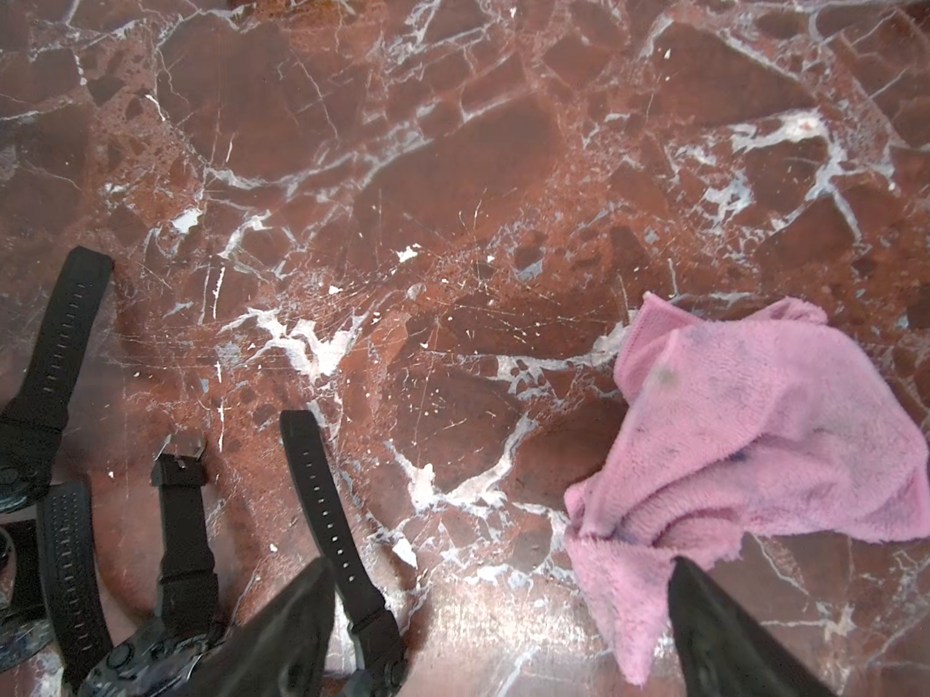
Operator: Determine if the end effector, advanced 6 cm along its pointing direction, would still be short of the pink cloth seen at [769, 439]. True or false?
Robot: true
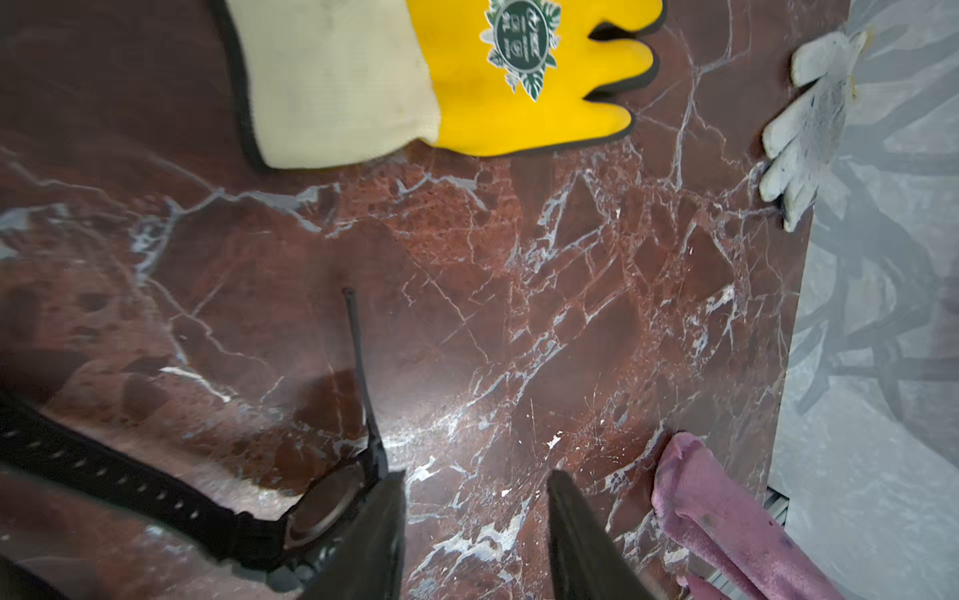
Operator: Determine if the end effector, advanced 20 cm along its pointing direction, would still be short of the pink cloth seen at [711, 515]. True or false?
Robot: false
